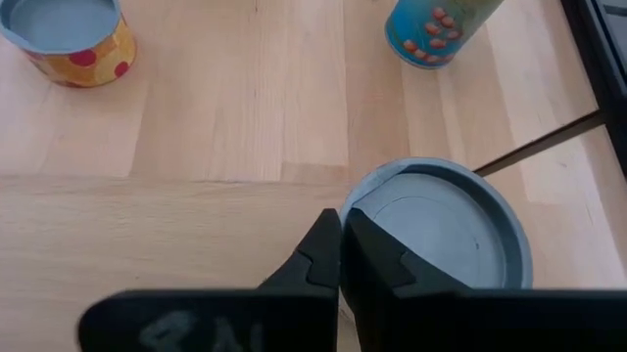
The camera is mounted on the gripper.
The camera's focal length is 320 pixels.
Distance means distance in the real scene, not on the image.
- distance between pixel column 373, row 240 and pixel column 406, row 270: 1.6 cm
- pixel column 373, row 240 depth: 8.1 cm
- depth order pixel column 585, row 86 vs pixel column 406, row 171 - farther: Pixel column 585, row 86
- Distance (pixel column 406, row 171, pixel column 564, row 204): 20.7 cm
